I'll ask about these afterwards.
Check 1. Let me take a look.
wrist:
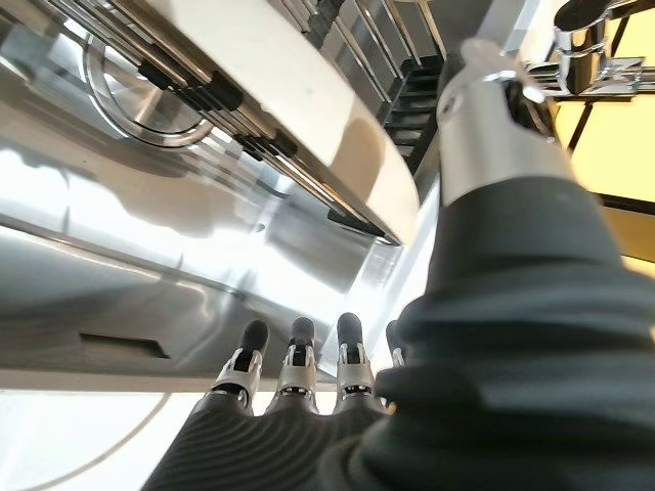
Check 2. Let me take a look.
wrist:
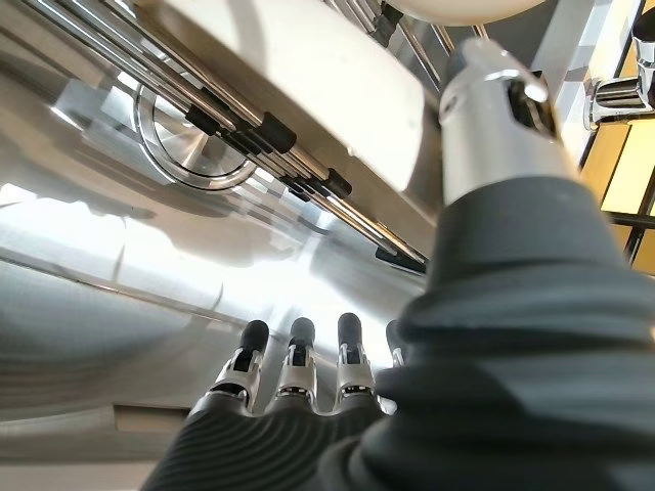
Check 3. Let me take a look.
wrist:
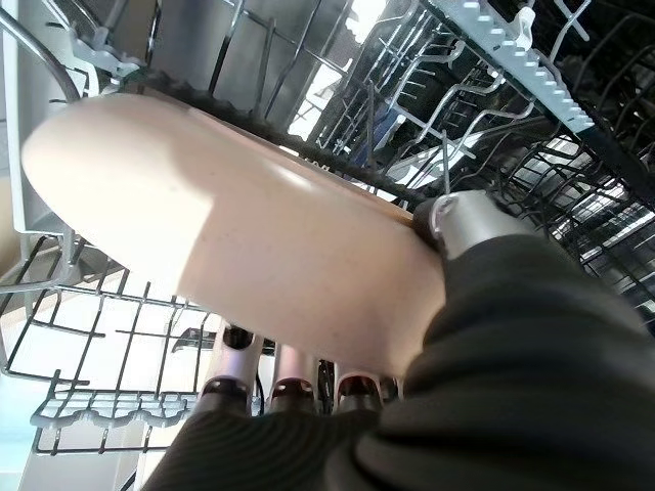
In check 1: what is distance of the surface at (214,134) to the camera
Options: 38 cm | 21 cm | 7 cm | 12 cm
38 cm
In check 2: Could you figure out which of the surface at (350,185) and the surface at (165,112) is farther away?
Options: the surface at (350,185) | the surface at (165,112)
the surface at (165,112)
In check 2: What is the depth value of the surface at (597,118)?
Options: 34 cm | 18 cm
34 cm
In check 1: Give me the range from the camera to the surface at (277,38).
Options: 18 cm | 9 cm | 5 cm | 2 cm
9 cm
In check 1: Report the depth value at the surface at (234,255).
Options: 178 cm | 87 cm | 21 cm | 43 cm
43 cm
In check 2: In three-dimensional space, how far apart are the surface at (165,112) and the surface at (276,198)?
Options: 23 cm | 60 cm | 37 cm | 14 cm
14 cm
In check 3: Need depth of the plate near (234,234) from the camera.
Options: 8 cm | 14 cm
8 cm
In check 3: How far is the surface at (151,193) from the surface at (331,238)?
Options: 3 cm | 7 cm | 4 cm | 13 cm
4 cm
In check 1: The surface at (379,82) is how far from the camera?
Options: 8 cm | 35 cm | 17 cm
35 cm
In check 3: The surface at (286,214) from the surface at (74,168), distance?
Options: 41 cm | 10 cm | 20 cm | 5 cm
5 cm
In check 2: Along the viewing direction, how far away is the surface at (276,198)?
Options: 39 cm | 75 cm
39 cm
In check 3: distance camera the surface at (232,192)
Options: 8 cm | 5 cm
8 cm
